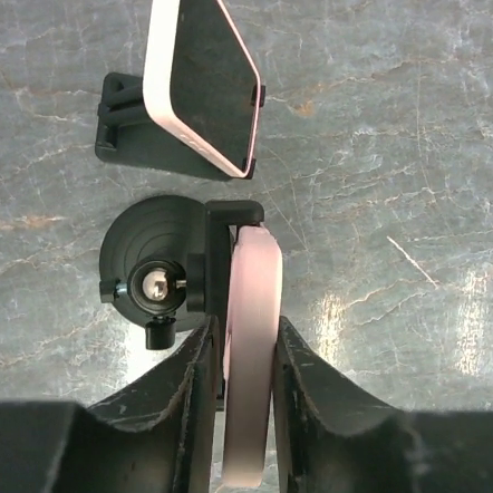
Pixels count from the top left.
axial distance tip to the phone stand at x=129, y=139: 21.7 centimeters
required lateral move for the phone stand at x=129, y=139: left
